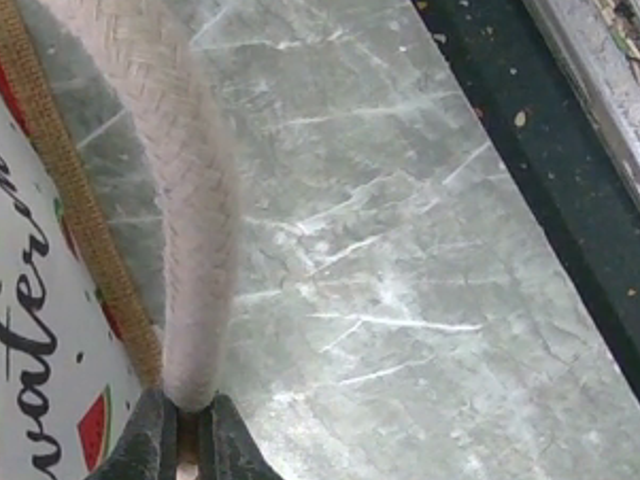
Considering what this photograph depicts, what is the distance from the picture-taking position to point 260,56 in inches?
10.68

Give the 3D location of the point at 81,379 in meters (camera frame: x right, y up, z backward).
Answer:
(-0.058, -0.034, -0.195)

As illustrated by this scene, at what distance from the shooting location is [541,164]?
279 millimetres

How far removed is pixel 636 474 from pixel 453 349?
68 mm

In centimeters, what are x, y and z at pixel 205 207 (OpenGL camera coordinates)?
(-1.4, 0.4, -10.1)

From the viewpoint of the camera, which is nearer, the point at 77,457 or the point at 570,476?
the point at 77,457

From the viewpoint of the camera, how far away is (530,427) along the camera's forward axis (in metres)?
0.274

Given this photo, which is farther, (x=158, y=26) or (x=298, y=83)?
(x=298, y=83)

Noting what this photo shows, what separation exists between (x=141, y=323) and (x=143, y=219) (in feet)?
0.118

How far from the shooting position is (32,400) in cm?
17.2

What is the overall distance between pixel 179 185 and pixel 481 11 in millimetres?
201

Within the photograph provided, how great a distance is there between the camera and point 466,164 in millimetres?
267

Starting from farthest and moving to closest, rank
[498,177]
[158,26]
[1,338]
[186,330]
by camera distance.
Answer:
[498,177], [1,338], [186,330], [158,26]

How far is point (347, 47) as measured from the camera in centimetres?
26.7

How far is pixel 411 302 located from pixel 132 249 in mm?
96

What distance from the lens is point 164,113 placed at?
9.5cm

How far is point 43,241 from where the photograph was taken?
20.2 centimetres

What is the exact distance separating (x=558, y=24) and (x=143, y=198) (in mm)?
139

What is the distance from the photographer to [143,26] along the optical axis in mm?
92

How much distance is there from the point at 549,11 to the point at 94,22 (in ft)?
0.644

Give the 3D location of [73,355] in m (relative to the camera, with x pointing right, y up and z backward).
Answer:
(-0.060, -0.028, -0.196)

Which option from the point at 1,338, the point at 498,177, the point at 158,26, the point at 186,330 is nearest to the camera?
the point at 158,26
